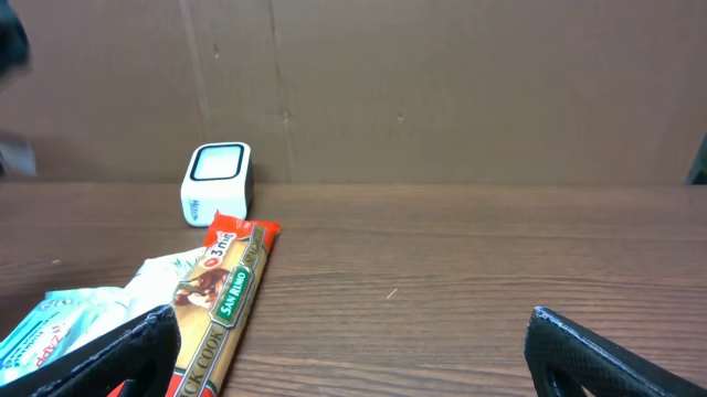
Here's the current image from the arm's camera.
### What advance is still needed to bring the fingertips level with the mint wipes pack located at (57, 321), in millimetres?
Approximately 161 mm.

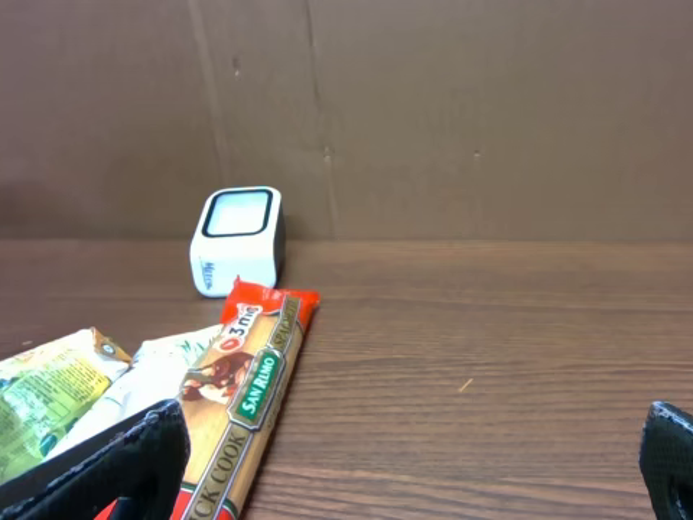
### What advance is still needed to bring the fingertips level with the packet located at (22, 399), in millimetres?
Approximately 145 mm.

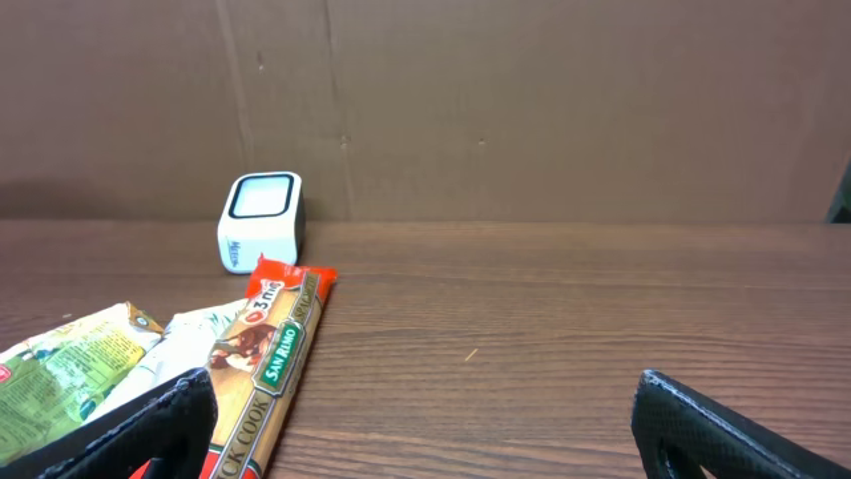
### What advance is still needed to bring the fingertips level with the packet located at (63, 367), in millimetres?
Approximately 145 mm.

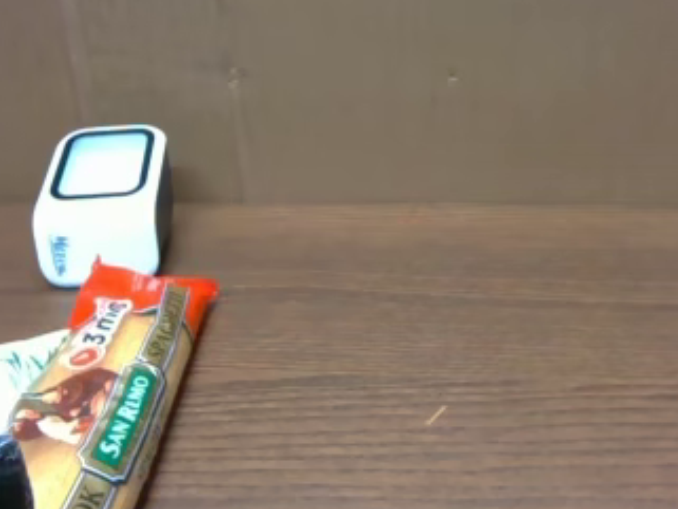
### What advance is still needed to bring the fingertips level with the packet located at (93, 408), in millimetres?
Approximately 195 mm.

